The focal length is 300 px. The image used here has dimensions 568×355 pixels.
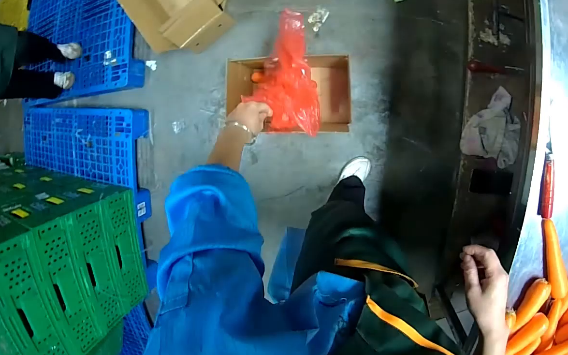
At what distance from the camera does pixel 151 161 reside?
1.544 metres

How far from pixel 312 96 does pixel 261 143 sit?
70.6 centimetres

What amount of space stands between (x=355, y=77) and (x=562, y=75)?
941mm

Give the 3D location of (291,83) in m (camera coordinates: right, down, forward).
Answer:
(0.014, -0.225, 0.696)

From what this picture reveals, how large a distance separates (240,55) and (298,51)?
64.3 cm

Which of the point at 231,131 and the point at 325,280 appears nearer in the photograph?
the point at 325,280

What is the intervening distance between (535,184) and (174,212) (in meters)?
0.596

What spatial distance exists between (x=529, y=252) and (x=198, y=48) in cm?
144.1

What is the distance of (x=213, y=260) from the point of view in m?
0.264

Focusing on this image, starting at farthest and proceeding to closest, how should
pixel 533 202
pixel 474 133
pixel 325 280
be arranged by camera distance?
pixel 474 133, pixel 533 202, pixel 325 280

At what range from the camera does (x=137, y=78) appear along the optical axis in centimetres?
139.9

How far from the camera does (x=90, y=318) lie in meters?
1.033

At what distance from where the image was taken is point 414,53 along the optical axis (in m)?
1.146

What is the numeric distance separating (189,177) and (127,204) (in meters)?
1.238

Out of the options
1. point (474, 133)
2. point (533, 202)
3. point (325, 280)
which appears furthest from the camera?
point (474, 133)

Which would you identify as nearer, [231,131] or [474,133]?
[231,131]

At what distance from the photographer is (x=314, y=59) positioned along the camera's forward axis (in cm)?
105.6

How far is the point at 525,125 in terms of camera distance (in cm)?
40.9

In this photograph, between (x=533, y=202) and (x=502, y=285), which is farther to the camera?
(x=533, y=202)

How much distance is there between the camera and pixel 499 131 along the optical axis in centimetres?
66.3

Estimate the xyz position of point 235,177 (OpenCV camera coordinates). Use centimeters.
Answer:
(-6.4, 0.0, 39.6)

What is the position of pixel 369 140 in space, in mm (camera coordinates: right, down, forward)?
(381, -162, 1283)

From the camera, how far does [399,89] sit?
1.224 m
